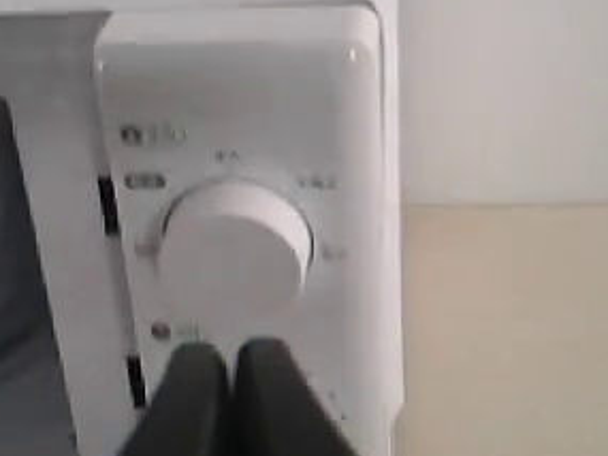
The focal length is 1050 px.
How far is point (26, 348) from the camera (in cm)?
48.5
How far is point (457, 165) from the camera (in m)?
0.650
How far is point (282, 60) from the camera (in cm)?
28.8
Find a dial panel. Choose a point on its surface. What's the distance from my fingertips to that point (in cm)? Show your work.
Where the fingertips would meet: pixel (230, 416), depth ≈ 12.0 cm
Dial panel: pixel (235, 241), depth ≈ 30.1 cm
Ahead = object depth − fingertip depth = 30.1 − 12.0 = 18.1 cm
Right of the fingertips ≈ 0.1 cm
Down from the fingertips ≈ -0.2 cm
Straight-line distance = √(ahead² + right² + down²) = √(18.1² + 0.1² + (-0.2)²) = 18.1 cm
